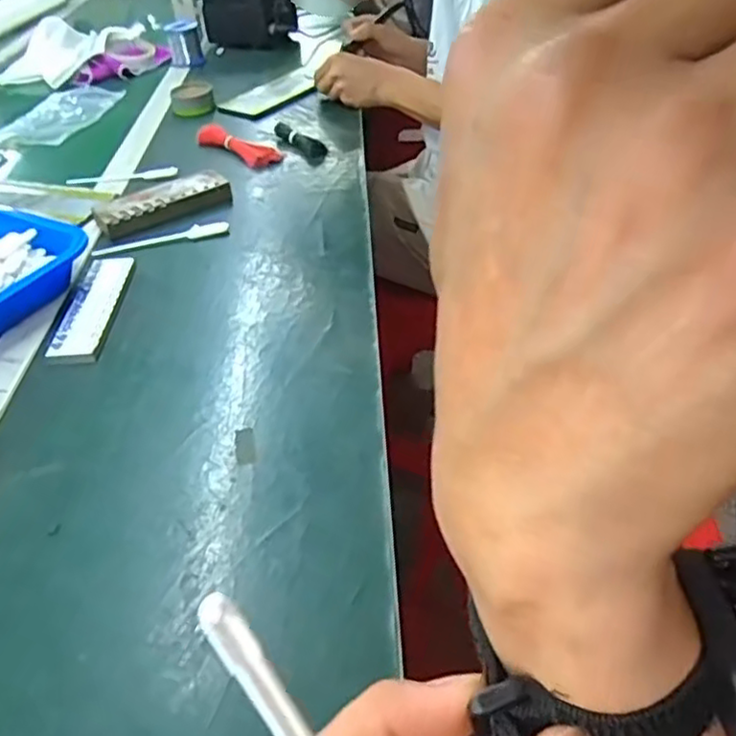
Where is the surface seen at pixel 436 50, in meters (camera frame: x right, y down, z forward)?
(0.090, -0.418, 0.881)

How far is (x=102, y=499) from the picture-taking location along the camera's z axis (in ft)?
1.465

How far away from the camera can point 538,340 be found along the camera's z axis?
116mm

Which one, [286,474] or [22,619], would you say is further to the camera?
[286,474]

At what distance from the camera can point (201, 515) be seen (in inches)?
17.17

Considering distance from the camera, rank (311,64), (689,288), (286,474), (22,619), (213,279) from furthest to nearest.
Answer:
1. (311,64)
2. (213,279)
3. (286,474)
4. (22,619)
5. (689,288)

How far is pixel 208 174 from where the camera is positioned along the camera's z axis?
75.9cm

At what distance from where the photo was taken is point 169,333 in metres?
0.588

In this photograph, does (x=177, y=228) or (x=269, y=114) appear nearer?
(x=177, y=228)

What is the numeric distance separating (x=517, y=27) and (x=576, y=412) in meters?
0.067

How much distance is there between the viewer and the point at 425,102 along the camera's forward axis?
2.988ft

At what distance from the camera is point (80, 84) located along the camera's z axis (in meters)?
1.054

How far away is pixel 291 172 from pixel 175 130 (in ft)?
0.765

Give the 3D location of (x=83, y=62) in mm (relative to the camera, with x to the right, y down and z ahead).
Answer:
(-459, -493, 1072)

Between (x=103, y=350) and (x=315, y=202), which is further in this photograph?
(x=315, y=202)

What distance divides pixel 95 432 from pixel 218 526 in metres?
0.134

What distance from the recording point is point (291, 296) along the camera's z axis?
613mm

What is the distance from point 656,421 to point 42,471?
1.484 feet

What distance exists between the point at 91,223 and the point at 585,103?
72.0 cm

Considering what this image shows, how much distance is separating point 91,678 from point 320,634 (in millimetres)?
124

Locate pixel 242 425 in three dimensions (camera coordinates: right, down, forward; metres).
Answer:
(-0.092, 0.042, 0.493)

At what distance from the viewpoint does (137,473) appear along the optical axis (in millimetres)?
464

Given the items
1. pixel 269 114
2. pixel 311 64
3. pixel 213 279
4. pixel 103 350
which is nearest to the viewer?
pixel 103 350
